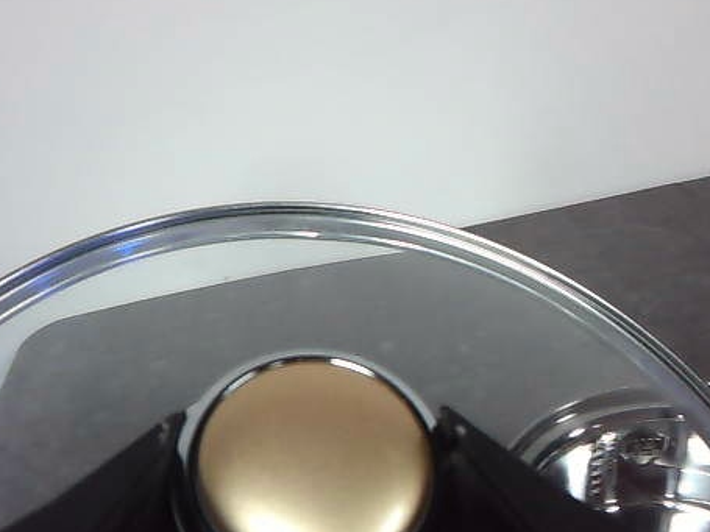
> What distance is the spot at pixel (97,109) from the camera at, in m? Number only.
0.747
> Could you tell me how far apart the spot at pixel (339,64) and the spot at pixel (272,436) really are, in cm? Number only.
70.7
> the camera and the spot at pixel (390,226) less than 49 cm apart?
yes
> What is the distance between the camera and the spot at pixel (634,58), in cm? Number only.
81.6
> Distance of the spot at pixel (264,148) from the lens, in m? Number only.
0.803
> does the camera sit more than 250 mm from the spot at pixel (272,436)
no
